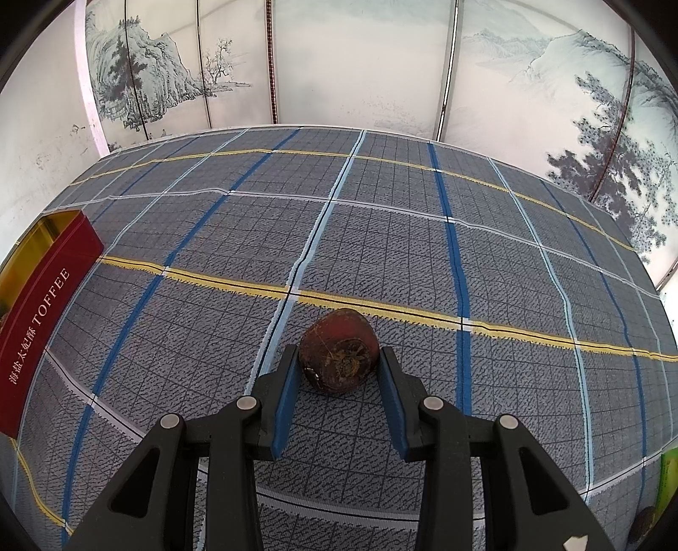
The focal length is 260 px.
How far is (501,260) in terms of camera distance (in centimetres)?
17.7

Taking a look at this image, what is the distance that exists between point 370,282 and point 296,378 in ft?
0.264

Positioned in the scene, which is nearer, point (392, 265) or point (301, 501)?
point (301, 501)

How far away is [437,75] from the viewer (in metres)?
0.464

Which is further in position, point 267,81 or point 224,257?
point 267,81

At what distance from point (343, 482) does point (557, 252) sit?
0.269m

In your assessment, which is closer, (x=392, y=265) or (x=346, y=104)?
(x=392, y=265)

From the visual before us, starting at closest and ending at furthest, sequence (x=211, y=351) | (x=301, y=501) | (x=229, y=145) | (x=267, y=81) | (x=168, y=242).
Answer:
(x=301, y=501), (x=211, y=351), (x=168, y=242), (x=229, y=145), (x=267, y=81)

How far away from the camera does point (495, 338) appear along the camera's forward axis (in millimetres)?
133

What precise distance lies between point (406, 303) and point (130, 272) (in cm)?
21.1

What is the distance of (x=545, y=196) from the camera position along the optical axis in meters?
0.270

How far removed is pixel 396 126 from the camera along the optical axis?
0.614 meters

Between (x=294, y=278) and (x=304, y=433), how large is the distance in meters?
0.092

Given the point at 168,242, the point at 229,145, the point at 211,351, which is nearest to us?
the point at 211,351

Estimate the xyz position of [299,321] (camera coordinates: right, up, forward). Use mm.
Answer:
(-20, -19, 141)

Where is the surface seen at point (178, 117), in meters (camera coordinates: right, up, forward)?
(-0.761, 0.818, 0.882)

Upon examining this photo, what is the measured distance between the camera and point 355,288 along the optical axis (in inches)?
6.17

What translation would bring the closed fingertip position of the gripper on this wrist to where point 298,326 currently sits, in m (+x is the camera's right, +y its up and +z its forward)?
(-0.022, 0.015, 0.010)

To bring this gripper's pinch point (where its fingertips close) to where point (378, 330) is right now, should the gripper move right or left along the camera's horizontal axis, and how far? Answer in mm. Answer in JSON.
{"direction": "right", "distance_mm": 21}

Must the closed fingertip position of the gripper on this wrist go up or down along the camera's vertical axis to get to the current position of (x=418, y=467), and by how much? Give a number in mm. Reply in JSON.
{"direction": "down", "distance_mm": 44}

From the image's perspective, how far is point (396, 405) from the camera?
77 millimetres

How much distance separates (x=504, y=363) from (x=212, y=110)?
1234 millimetres

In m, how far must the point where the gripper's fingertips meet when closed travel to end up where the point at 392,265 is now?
0.074

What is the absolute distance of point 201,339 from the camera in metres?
0.132

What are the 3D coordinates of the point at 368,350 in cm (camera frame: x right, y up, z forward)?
(1.3, -2.6, 10.6)

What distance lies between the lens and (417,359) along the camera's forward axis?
0.417 feet

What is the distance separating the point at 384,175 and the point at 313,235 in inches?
4.92
